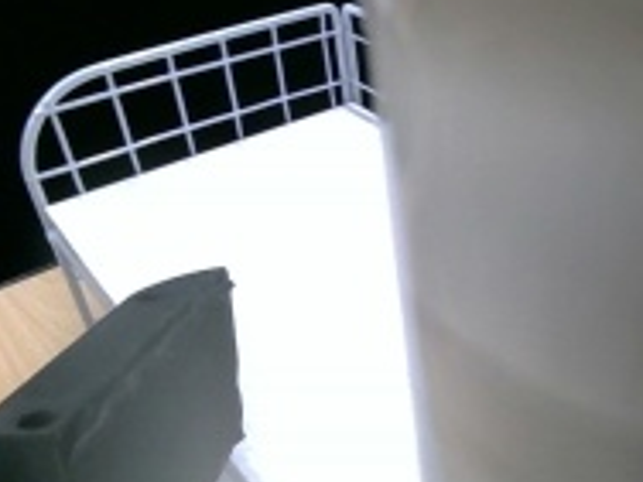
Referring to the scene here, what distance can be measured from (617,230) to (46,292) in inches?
24.65

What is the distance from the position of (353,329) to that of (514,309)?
0.475 ft

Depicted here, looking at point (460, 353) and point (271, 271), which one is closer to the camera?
point (460, 353)

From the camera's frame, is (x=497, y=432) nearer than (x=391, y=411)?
Yes

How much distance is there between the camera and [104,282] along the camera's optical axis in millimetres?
285

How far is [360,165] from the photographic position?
0.336m

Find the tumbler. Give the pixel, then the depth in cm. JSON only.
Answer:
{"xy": [624, 275], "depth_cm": 8.8}

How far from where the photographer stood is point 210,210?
318mm

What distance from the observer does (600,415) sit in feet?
0.332

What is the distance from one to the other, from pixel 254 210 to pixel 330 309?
2.99 inches

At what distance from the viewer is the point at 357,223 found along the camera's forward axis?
296mm

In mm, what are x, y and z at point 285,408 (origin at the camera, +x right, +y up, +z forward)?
(-9, -48, 218)

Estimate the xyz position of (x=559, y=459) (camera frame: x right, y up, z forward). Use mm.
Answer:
(36, -34, 109)

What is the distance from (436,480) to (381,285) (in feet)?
0.406

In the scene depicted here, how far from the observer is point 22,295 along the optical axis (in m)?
0.655

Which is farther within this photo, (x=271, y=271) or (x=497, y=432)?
(x=271, y=271)

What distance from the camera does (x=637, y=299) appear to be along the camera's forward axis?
89 mm

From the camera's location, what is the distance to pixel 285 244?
0.951ft
